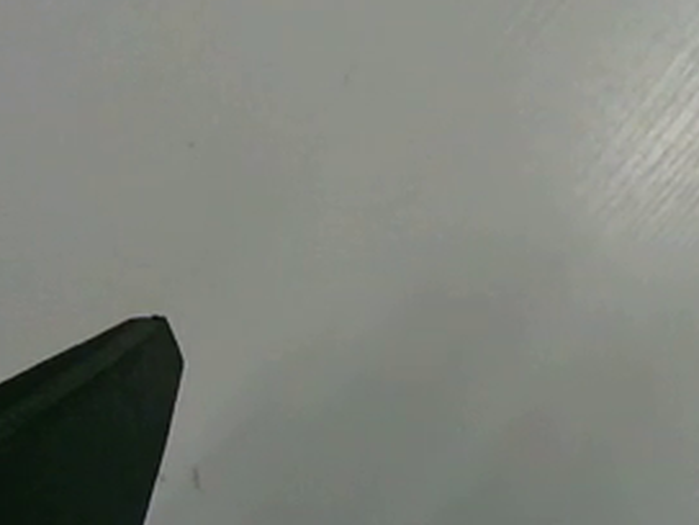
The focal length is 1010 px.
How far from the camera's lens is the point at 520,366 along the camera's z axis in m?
0.374

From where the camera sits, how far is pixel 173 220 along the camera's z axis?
402 mm

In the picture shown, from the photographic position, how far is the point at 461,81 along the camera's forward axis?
377mm

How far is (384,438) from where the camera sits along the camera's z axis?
0.386 meters

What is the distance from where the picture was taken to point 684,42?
0.358m

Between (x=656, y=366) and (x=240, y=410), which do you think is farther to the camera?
(x=240, y=410)

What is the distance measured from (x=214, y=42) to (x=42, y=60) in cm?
7.0

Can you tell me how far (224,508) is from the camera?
0.400 m

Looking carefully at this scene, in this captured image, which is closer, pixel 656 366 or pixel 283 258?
pixel 656 366

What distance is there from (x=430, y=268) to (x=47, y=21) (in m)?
0.180

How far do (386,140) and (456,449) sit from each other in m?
0.119

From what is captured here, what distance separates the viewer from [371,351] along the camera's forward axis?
386 mm

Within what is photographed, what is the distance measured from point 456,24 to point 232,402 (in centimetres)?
16.7

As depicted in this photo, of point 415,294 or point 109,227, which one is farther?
point 109,227

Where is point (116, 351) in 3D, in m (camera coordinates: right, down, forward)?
(-0.030, 0.011, 0.137)

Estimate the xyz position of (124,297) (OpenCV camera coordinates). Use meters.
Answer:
(-0.085, 0.013, 0.407)

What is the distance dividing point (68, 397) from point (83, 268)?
29.7cm

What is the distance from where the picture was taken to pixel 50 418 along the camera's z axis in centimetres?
11.6

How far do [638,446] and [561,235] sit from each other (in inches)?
3.28

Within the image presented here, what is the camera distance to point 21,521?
11.1cm

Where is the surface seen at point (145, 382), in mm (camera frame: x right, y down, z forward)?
(-28, 16, 146)
